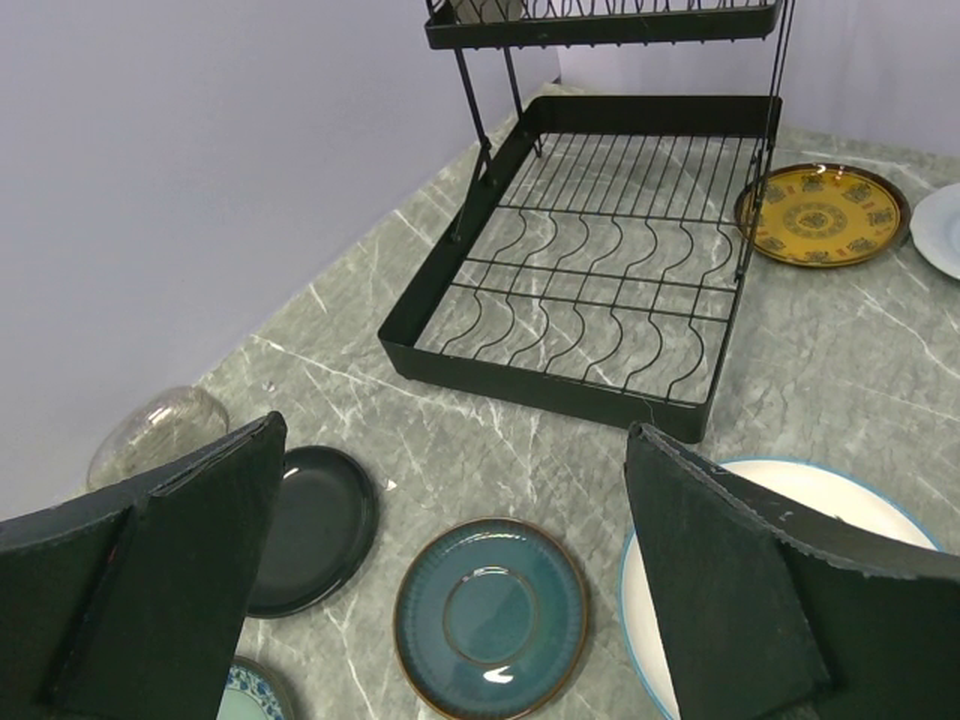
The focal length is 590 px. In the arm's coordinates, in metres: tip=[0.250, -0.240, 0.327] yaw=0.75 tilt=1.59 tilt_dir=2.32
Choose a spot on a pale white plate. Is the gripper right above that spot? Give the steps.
Pale white plate: pixel (825, 491)
Going straight down, the gripper lands at: (583, 695)
Error right in the picture ~ 0.183 m
Error up in the picture ~ 0.117 m
Picture right, in the arm's axes = (cos(yaw), sin(yaw)) = (cos(0.75), sin(0.75)) = (0.732, 0.682)
Picture up, in the arm's axes = (-sin(yaw), cos(yaw)) = (-0.682, 0.732)
Move = error right * picture right + error up * picture up = 0.183 * (0.732, 0.682) + 0.117 * (-0.682, 0.732) = (0.054, 0.210) m
Goal = tip + move = (0.250, -0.240) + (0.054, 0.210) = (0.304, -0.030) m
Distance to move = sqrt(0.054**2 + 0.210**2) = 0.217 m
Lined up (within 0.02 m)? 0.217 >= 0.02, so no
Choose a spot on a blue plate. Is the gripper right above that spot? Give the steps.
Blue plate: pixel (491, 599)
Going straight down, the gripper lands at: (583, 695)
Error right in the picture ~ -0.060 m
Error up in the picture ~ 0.064 m
Picture right, in the arm's axes = (cos(yaw), sin(yaw)) = (cos(0.75), sin(0.75)) = (0.732, 0.682)
Picture up, in the arm's axes = (-sin(yaw), cos(yaw)) = (-0.682, 0.732)
Move = error right * picture right + error up * picture up = -0.060 * (0.732, 0.682) + 0.064 * (-0.682, 0.732) = (-0.088, 0.006) m
Goal = tip + move = (0.250, -0.240) + (-0.088, 0.006) = (0.162, -0.234) m
Distance to move = sqrt((-0.088)**2 + 0.006**2) = 0.088 m
Lined up (within 0.02 m)? 0.088 >= 0.02, so no
